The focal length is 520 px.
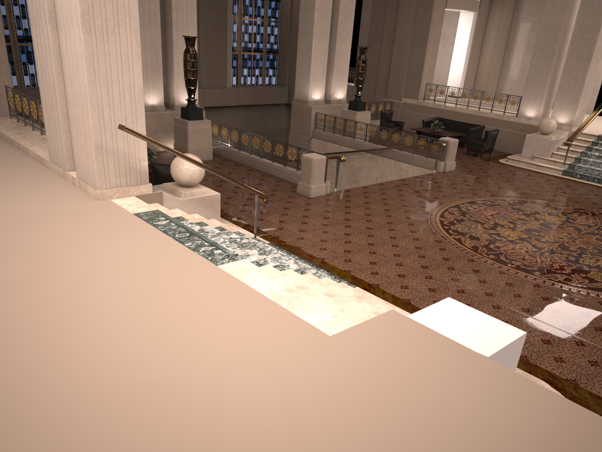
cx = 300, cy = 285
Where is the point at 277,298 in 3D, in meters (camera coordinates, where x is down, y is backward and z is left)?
(0.11, -4.50, 0.20)

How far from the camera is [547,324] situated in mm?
6467

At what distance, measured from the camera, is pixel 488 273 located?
7.78 meters

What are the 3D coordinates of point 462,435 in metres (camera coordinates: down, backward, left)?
(0.90, -3.09, -0.96)

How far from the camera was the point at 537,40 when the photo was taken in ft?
50.6

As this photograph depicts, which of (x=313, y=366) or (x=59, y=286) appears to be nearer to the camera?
(x=313, y=366)

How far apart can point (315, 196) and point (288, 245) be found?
112 inches

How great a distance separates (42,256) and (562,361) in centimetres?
552

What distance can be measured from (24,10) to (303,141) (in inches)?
392

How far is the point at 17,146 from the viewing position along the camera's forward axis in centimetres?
865

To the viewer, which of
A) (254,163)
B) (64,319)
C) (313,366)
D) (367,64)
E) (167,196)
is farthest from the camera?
(367,64)

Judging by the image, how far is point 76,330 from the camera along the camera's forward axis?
383 centimetres

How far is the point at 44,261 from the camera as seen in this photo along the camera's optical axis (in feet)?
15.9

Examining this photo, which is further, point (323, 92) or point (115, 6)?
point (323, 92)

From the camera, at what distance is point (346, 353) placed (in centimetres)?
380

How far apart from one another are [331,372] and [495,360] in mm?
1596

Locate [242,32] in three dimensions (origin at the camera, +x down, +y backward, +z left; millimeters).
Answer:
(-10861, -22272, 2515)

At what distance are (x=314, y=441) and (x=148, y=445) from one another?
0.92 meters

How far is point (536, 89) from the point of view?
15.8 m

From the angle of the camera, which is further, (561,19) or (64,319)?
(561,19)

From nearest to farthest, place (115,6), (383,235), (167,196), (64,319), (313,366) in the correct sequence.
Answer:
1. (313,366)
2. (64,319)
3. (115,6)
4. (167,196)
5. (383,235)

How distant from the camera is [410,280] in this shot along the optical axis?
7.37m

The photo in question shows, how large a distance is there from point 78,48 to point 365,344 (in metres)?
4.77
